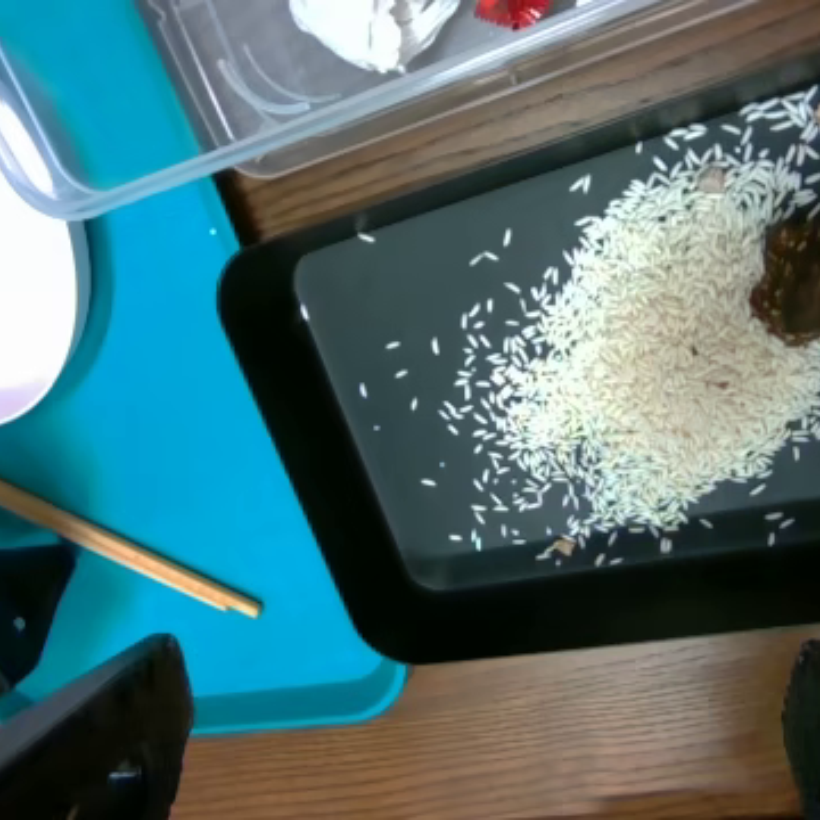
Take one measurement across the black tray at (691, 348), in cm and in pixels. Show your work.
True span ≈ 19.7 cm
Edge pixels: (616, 122), (783, 623)
Apparent span = sqrt((783 - 616)^2 + (623 - 122)^2) = 528 px
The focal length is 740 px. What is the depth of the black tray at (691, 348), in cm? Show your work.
Depth = focal length * true span / apparent span = 740 * 19.7 / 528 = 27.6 cm
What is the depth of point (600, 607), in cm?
31.5
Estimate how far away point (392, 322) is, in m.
0.305
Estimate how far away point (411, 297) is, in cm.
29.9
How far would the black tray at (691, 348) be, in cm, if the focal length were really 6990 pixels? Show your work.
Depth = focal length * true span / apparent span = 6990 * 19.7 / 528 = 260.8 cm
